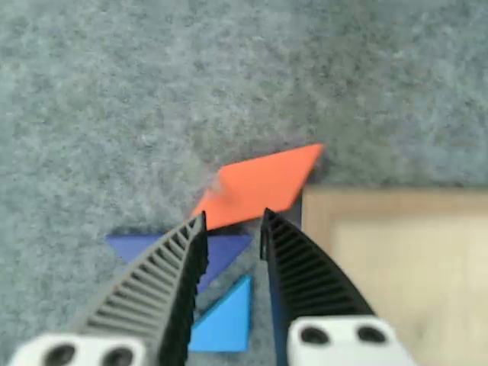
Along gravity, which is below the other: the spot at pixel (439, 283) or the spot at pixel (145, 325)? the spot at pixel (439, 283)
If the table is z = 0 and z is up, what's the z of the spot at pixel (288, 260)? ~5.7 cm
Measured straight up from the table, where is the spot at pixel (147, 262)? ~6.0 cm
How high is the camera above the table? ~16.1 cm
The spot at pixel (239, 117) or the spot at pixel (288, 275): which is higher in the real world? the spot at pixel (288, 275)
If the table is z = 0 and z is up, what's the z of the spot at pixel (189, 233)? ~4.7 cm
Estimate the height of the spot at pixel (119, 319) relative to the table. ~7.6 cm
